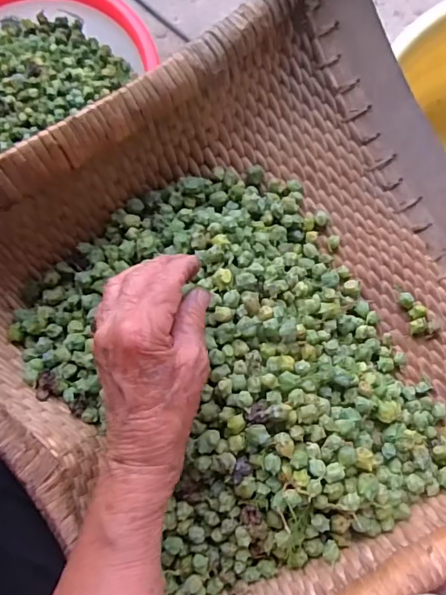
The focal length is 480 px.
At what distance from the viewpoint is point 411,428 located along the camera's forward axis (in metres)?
0.378

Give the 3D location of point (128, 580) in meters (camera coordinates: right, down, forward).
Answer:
(-0.051, 0.158, 0.253)

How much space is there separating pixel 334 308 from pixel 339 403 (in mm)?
77

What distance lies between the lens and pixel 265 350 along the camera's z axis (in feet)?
1.181

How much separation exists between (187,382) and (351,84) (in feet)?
0.989

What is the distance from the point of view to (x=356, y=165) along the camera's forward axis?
0.429m

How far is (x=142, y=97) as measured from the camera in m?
0.355

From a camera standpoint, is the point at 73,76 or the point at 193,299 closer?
the point at 193,299

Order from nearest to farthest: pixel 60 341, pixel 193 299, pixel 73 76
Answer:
pixel 193 299, pixel 60 341, pixel 73 76

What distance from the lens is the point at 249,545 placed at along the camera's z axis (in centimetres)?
35.1

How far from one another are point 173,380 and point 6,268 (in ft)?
0.643

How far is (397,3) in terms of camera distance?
80.7 cm

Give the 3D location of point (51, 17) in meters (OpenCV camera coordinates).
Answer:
(-0.242, -0.398, 0.775)

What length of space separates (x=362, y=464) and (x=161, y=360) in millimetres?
177

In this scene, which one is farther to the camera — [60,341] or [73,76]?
[73,76]

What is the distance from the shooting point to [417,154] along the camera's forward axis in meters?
0.425

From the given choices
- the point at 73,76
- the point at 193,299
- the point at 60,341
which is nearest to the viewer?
the point at 193,299

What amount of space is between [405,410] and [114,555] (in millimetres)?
254

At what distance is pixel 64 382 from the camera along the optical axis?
0.379 metres

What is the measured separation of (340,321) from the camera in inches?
15.39

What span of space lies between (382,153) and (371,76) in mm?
64

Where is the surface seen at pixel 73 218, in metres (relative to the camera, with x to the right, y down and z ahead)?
(-0.113, -0.056, 0.394)
